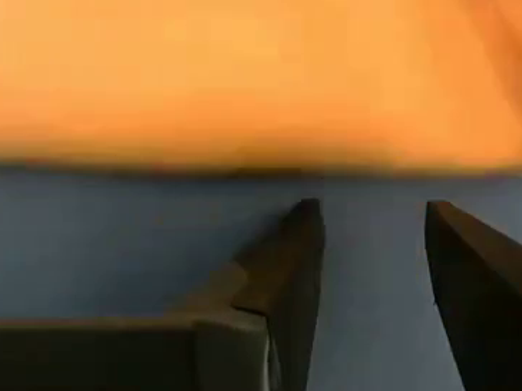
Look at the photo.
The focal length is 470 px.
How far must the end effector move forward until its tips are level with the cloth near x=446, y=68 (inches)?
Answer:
Close to 1.4 in.
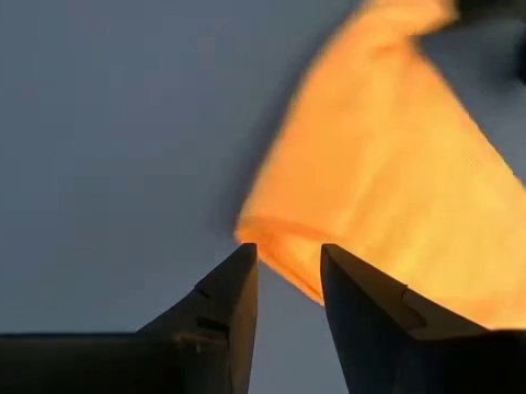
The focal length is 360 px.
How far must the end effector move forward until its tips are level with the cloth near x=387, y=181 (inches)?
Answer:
Close to 4.0 in.
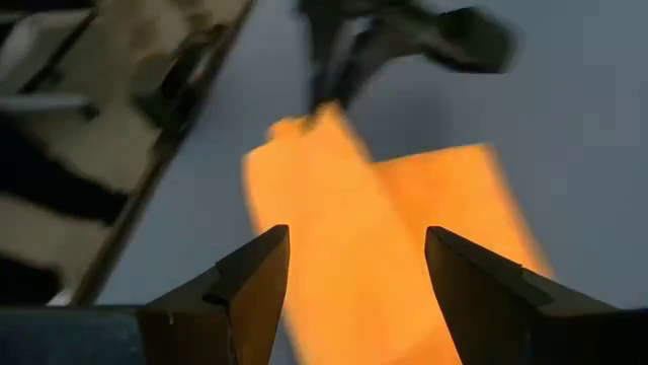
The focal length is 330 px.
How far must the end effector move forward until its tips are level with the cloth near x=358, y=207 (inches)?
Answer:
Close to 3.7 in.
